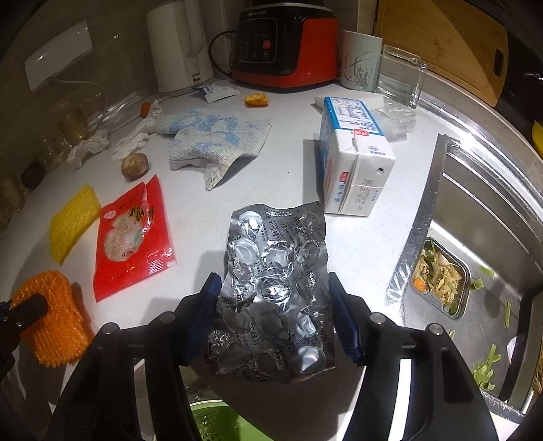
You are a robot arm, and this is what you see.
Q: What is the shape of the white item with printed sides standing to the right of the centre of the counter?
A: A rectangular box
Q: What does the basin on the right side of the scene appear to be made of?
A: The basin appears to be made of metal.
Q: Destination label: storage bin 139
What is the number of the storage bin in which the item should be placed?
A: Bin 139
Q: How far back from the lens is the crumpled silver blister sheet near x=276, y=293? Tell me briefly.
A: Somewhere near 0.108 metres.
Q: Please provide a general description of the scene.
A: The photo shows a cluttered kitchen counter beside a sink, with a black gripper positioned near a shiny, crumpled silver item. A red packet, a yellow item, a fuzzy orange item, a blue and white cloth and a printed white carton lie around it. A red and black appliance, a mug and a clear glass stand toward the back.
